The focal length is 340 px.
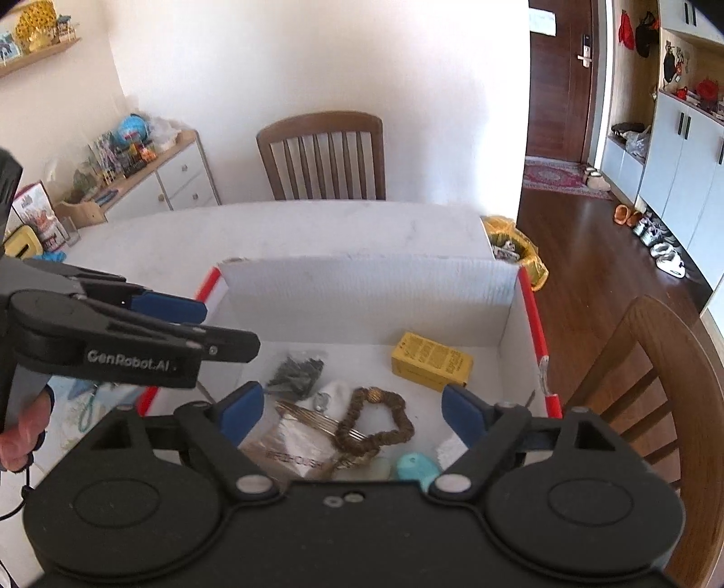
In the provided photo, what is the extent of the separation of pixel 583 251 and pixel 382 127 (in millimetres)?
1348

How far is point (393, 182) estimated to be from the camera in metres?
1.251

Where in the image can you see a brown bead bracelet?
[376, 423]

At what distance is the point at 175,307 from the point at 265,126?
1195 millimetres

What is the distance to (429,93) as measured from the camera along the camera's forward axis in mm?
973

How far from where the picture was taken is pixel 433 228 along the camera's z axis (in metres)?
0.494

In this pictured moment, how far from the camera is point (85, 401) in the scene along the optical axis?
1.099 feet

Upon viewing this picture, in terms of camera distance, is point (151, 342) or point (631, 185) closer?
point (151, 342)

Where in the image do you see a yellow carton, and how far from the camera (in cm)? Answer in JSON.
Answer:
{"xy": [432, 362], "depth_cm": 28.8}

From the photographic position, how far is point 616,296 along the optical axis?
4.342 feet

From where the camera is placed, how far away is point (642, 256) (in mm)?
1501

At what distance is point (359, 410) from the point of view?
0.896 ft

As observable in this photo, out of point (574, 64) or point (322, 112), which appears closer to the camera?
point (322, 112)

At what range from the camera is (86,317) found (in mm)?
97

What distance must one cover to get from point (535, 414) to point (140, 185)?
122.4cm

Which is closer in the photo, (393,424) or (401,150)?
(393,424)

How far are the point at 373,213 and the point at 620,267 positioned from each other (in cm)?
174.1

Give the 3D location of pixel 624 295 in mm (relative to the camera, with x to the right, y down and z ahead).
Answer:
(1383, -70, 1323)

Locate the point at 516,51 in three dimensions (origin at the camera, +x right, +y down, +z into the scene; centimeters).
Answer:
(53.9, -86.1, 78.0)

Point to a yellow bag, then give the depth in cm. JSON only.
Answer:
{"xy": [521, 247], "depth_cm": 118.0}
